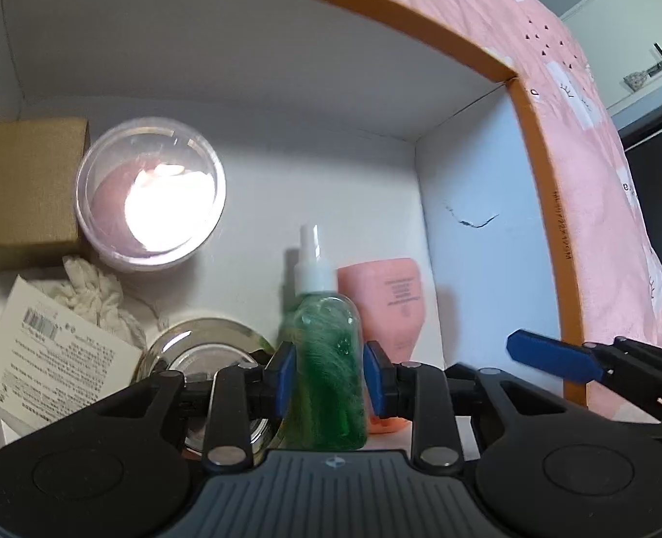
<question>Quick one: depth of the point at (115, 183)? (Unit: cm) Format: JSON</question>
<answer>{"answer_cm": 13}</answer>
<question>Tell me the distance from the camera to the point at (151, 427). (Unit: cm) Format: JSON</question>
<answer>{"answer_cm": 7}</answer>
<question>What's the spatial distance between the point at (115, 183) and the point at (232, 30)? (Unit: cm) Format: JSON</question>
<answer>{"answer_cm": 9}</answer>
